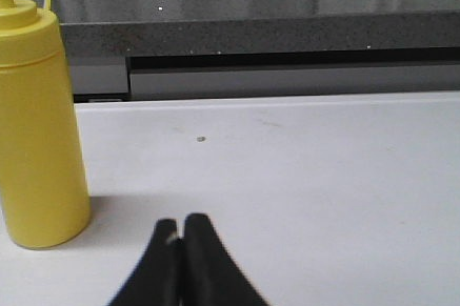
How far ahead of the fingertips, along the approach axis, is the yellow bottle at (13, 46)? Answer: The yellow bottle at (13, 46) is 19.9cm ahead.
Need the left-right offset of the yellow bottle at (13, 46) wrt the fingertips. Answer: Best guess: 10.0cm to the left.
